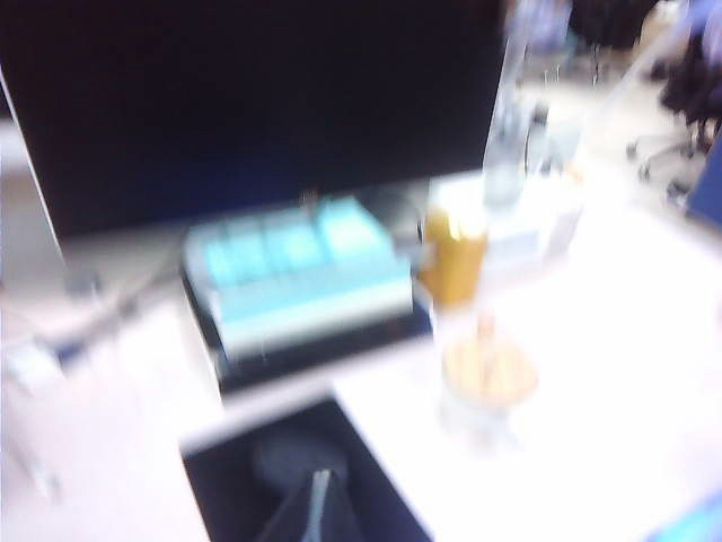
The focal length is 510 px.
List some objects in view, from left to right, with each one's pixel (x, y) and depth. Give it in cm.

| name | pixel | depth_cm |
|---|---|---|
| black monitor | [126, 112] | 47.1 |
| black mouse pad | [235, 506] | 49.3 |
| bright blue object | [279, 261] | 66.9 |
| black computer mouse | [282, 459] | 49.9 |
| yellow mug | [458, 245] | 69.2 |
| clear plastic bottle | [504, 177] | 77.0 |

